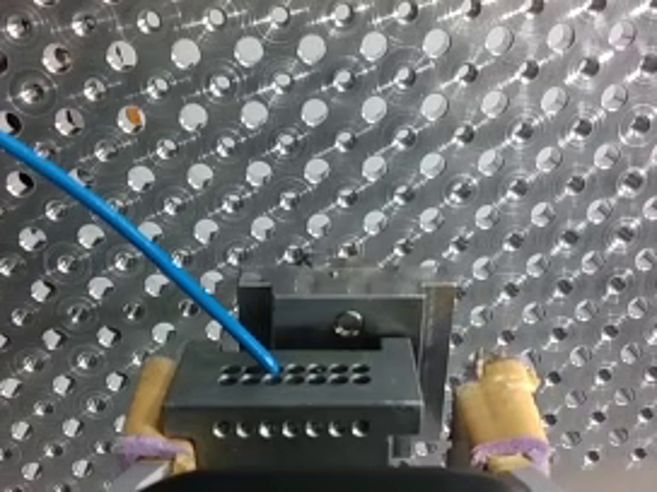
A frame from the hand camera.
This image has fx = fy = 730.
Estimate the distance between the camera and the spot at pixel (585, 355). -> 295 millimeters
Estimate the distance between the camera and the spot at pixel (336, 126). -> 255 millimeters
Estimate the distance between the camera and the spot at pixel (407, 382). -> 138 millimeters
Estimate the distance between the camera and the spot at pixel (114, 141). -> 252 millimeters
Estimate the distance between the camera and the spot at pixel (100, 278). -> 269 millimeters
